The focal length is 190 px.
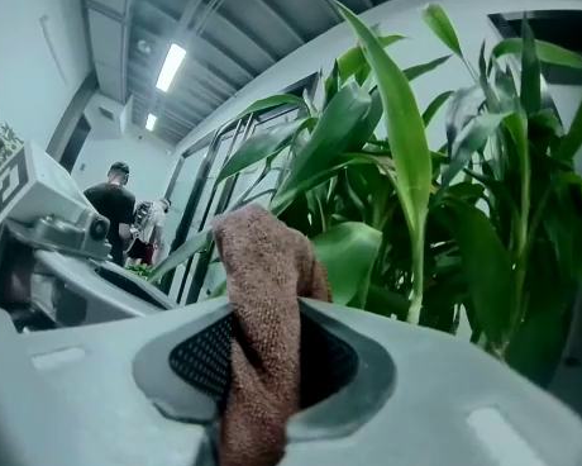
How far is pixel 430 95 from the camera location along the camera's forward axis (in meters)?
0.59

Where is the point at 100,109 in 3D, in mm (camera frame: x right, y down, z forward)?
(-4020, -2477, 2340)

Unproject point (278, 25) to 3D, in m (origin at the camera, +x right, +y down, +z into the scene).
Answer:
(-0.056, -2.010, 1.228)

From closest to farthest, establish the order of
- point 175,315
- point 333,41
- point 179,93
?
point 175,315 → point 333,41 → point 179,93

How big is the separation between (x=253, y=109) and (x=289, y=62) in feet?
6.49

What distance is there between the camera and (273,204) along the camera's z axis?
0.16m

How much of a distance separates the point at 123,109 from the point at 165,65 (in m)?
2.10

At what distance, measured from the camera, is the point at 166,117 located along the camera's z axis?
10.602ft

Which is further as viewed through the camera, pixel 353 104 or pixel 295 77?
pixel 295 77

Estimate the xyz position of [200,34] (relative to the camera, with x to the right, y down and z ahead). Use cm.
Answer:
(-98.8, -223.1, 132.1)

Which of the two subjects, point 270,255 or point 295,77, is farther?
point 295,77

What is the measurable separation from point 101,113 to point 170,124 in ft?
5.56

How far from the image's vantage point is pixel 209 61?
176.7 centimetres

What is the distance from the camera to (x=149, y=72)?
1929 mm

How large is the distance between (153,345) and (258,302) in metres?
0.04

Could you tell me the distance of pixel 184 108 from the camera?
2.92 metres

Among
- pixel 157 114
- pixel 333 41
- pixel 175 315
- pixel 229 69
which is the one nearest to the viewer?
pixel 175 315

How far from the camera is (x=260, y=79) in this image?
6.116 feet

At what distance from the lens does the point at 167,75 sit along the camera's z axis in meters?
1.74

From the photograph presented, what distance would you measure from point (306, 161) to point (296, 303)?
120mm

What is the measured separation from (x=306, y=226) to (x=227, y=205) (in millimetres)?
1572

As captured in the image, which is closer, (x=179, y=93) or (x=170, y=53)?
(x=170, y=53)

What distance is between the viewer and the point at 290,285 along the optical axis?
3.48 inches
